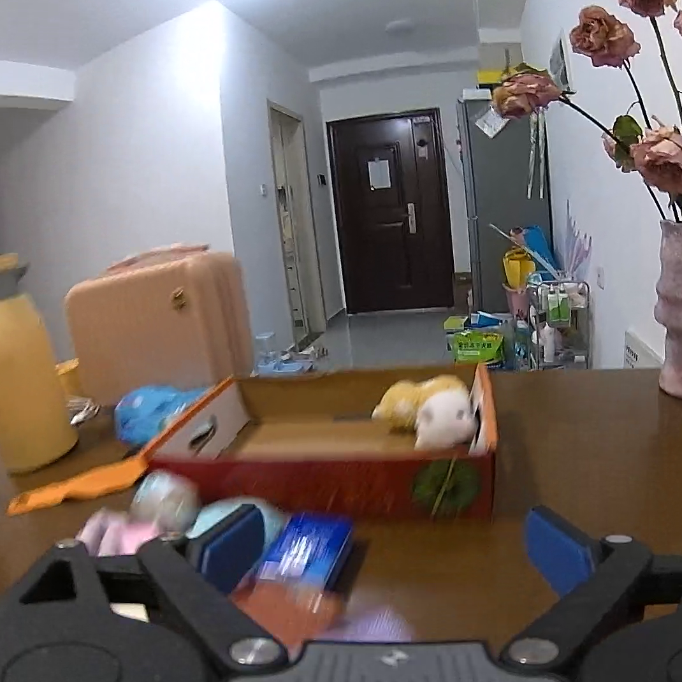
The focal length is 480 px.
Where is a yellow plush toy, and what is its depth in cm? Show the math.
Position in the image: (403, 399)
Endpoints: (384, 420), (450, 375)
Size in pixels = √((450 - 384)² + (420 - 375)²) = 80 px
Physical size ≈ 9.1 cm
Depth = focal length · physical size / size in pixels = 480 · 9.1 / 80 = 54.6 cm
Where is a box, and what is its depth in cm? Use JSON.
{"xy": [273, 459], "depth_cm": 37.6}
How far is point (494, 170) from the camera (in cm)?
273.5
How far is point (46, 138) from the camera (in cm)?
252.3
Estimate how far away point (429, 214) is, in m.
4.535
